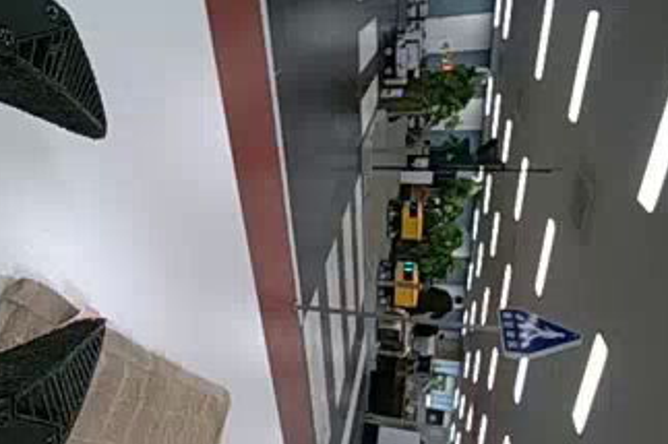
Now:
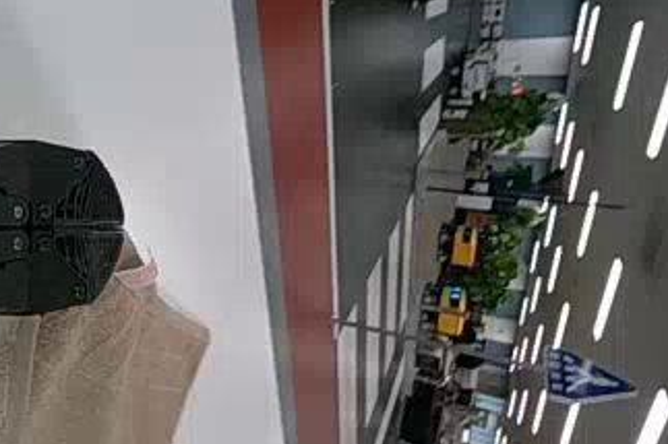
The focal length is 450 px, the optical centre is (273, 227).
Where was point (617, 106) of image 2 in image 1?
[538, 76]
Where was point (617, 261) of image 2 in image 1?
[550, 221]
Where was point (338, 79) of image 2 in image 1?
[280, 65]
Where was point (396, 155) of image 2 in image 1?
[340, 138]
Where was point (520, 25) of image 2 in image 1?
[444, 4]
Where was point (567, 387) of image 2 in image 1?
[521, 343]
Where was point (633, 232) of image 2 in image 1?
[563, 192]
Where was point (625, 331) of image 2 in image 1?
[563, 285]
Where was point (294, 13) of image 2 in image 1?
out of view
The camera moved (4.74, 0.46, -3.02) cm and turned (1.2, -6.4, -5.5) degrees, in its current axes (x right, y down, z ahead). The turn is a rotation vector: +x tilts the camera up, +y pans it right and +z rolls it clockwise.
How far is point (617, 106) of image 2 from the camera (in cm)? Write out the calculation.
Match in image 1: (538, 76)
Lens distortion: small
With the camera's turn undone = (538, 76) rotated by (-1.2, 6.4, 5.5) degrees = (623, 105)
Parallax in x = 623 - 617 = 6 px, too small to triangulate
Depth by eye: about 707.4 cm
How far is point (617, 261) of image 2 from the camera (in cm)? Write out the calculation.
Match in image 1: (550, 221)
Lens distortion: small
With the camera's turn undone = (550, 221) rotated by (-1.2, 6.4, 5.5) degrees = (624, 262)
Parallax in x = 624 - 617 = 7 px, too small to triangulate
Depth by eye: about 592.7 cm
